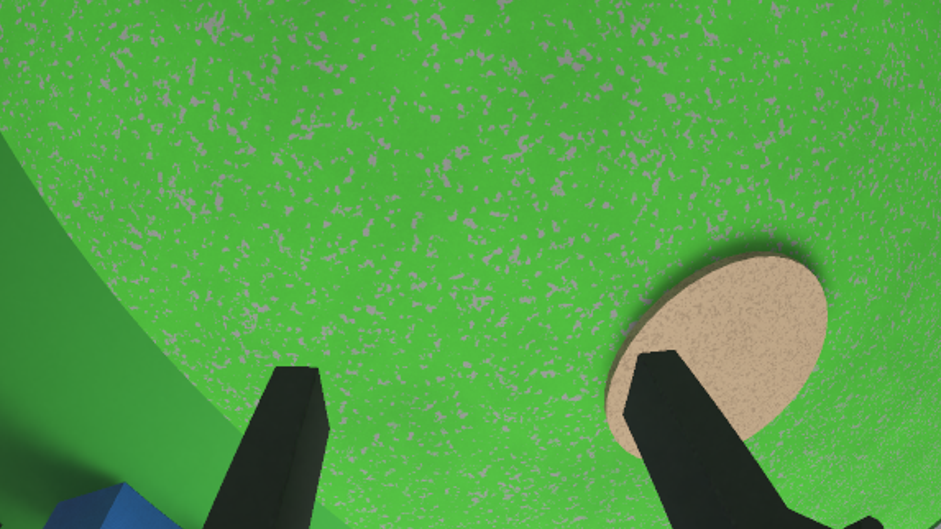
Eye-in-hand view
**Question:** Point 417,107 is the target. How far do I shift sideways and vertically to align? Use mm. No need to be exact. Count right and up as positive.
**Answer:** -13, 50

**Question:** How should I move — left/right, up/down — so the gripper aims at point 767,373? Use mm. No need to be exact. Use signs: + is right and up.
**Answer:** 122, -39

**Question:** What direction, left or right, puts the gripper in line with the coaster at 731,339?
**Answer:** right

